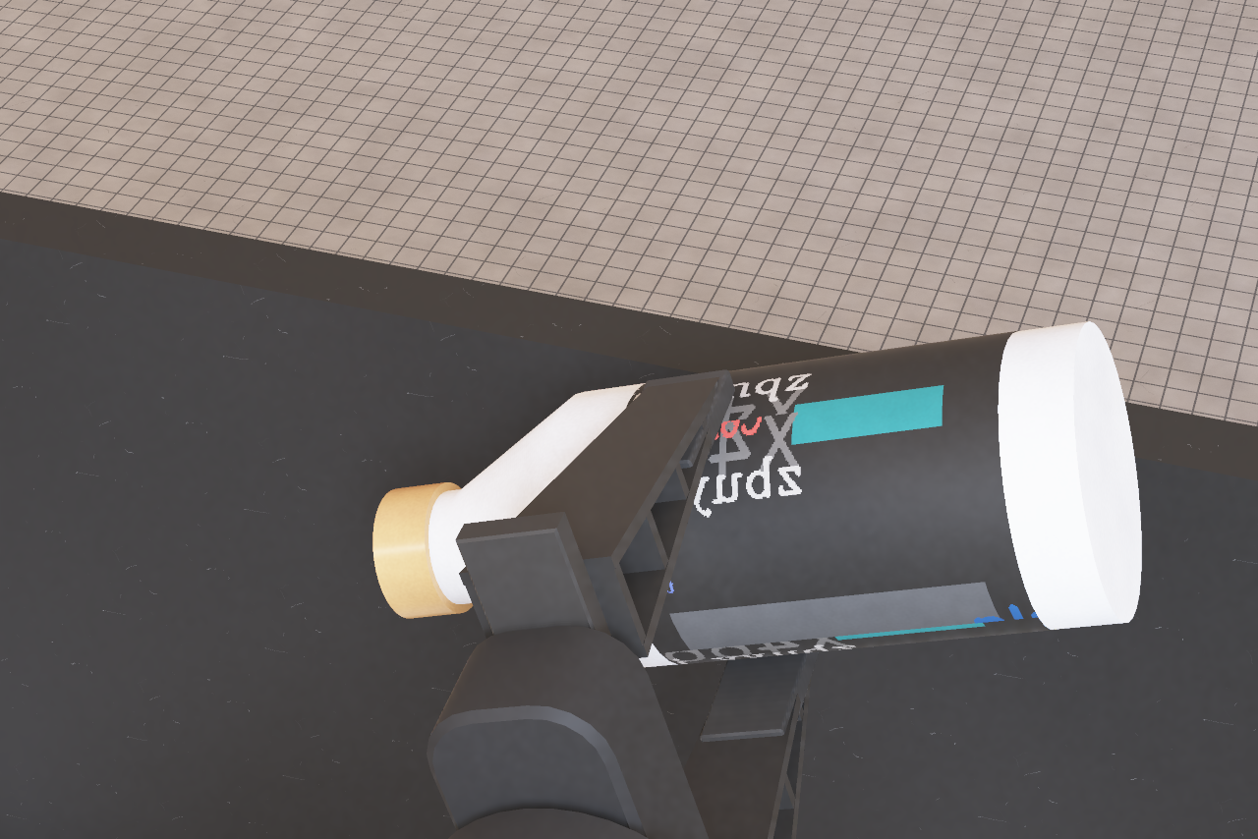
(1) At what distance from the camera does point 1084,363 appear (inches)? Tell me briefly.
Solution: Looks like 19.2 in.
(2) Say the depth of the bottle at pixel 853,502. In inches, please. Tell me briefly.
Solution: 19.2 in or so.
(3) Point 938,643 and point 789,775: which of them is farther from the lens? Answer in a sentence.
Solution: My answer is point 938,643.
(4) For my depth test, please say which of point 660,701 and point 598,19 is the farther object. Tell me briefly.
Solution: Point 598,19.
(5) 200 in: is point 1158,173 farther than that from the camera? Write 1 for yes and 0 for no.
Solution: 0
